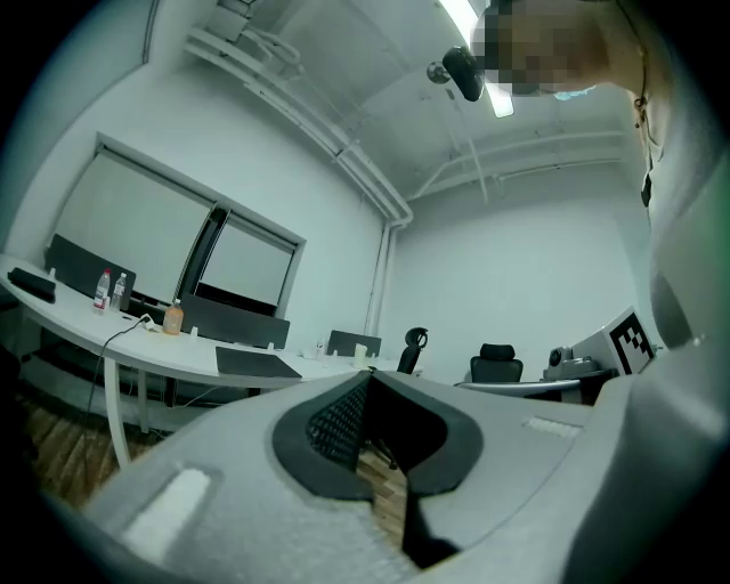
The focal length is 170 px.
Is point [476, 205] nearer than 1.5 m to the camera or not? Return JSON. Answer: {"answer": false}
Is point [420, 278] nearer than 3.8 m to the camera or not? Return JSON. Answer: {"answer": true}
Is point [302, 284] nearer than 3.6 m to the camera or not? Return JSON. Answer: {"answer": true}
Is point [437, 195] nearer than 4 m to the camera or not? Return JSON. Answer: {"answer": true}
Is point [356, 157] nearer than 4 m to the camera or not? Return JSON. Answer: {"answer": true}
